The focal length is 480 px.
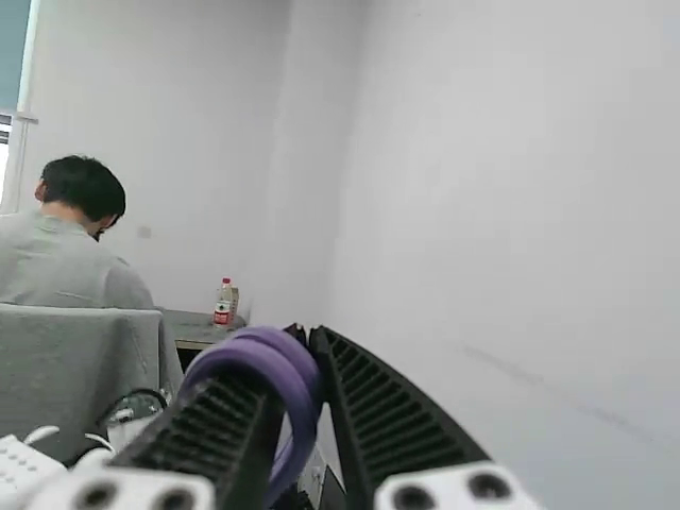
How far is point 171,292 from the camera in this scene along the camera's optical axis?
2020mm

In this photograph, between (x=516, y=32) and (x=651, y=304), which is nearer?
(x=651, y=304)

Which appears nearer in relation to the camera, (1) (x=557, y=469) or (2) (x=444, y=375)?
(1) (x=557, y=469)

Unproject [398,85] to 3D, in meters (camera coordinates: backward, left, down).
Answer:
(-1.521, -0.209, -0.522)

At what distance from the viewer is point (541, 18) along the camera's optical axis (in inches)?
35.23

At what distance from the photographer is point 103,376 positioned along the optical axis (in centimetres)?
82.6

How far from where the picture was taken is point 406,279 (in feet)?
4.061

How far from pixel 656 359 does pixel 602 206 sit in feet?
0.732

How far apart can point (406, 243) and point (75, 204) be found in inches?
31.39

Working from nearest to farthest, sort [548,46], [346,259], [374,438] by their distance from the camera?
[374,438]
[548,46]
[346,259]

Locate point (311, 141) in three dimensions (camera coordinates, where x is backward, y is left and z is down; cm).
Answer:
(-197.8, 8.7, -44.8)

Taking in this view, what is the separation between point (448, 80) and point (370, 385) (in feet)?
4.013

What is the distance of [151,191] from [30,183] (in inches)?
18.44

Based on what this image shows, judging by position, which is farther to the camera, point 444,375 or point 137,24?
point 137,24

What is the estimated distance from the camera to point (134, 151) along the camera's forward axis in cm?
200.7

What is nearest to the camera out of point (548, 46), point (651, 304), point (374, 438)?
point (374, 438)

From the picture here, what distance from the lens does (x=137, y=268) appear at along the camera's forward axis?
2009mm

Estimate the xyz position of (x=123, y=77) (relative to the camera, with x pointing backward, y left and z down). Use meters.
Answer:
(-1.999, 0.866, -0.719)

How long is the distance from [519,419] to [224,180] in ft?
5.254

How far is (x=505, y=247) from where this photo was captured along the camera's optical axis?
0.881 meters

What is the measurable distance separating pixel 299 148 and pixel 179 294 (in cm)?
79.3

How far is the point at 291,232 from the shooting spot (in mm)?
1949

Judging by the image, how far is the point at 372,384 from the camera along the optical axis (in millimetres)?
104
